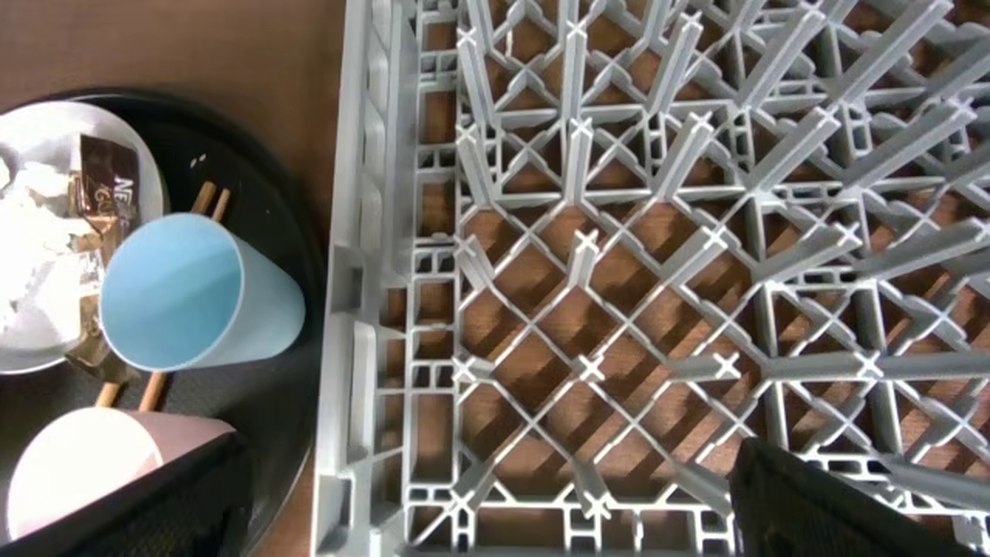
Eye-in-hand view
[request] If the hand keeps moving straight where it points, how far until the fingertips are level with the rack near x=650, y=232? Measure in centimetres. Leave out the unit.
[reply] 21.9
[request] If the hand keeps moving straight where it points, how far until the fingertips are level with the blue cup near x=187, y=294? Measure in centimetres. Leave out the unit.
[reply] 18.5
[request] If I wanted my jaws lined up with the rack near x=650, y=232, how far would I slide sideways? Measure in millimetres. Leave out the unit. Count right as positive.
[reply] 96
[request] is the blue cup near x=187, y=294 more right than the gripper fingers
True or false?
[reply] false
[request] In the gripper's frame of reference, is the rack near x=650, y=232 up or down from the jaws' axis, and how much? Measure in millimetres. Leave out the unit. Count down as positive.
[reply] 31
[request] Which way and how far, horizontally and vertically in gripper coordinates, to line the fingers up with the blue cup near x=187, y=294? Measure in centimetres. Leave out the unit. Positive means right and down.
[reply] -17.6, 5.8
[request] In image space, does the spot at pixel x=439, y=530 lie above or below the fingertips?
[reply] below
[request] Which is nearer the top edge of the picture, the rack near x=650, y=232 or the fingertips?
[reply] the rack near x=650, y=232
